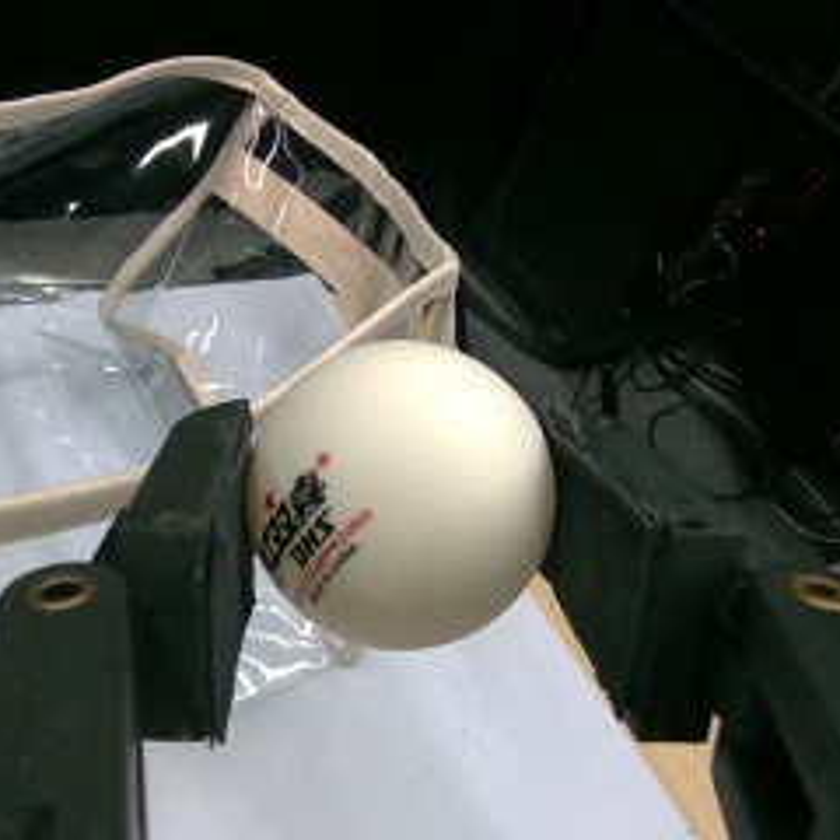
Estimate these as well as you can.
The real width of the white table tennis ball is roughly 37 mm.
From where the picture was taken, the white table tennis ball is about 84 mm away.
